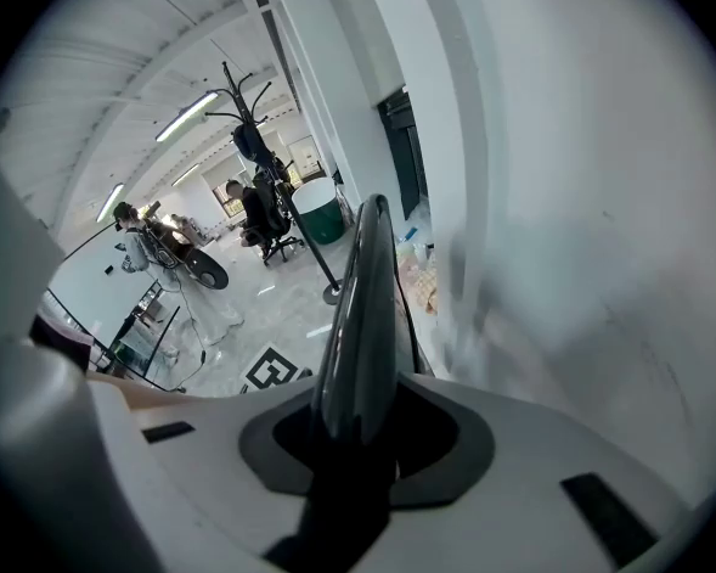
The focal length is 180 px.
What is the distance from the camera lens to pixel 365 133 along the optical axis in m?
0.774

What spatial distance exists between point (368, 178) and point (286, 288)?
1510 millimetres

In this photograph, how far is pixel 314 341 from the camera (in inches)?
52.87

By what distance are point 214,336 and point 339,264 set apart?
5.358 feet

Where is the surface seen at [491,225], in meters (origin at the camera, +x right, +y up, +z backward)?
(0.162, 0.074, -0.186)

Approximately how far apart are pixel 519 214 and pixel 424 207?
98.3 centimetres

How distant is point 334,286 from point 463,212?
4.663 ft

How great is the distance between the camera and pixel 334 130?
2.502ft

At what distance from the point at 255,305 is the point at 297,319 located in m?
0.763

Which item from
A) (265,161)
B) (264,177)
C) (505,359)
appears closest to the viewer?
(505,359)

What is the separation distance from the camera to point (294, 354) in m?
1.311

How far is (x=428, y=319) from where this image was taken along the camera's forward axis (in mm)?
669

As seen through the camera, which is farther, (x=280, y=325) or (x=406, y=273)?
(x=280, y=325)

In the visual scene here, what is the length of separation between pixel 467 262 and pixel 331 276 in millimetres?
1324

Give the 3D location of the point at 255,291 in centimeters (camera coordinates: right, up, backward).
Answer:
(-131.8, -6.5, -221.5)

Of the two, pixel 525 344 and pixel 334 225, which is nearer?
pixel 525 344

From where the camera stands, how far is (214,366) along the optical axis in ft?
4.898

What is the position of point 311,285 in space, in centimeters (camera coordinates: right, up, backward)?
(-47.7, 1.2, -186.8)

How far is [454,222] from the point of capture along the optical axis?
23.5cm

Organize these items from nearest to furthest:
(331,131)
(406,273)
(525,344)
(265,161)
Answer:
1. (525,344)
2. (406,273)
3. (265,161)
4. (331,131)

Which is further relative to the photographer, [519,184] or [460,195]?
[460,195]

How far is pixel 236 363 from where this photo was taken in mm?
1445

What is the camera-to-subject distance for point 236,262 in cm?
330.6
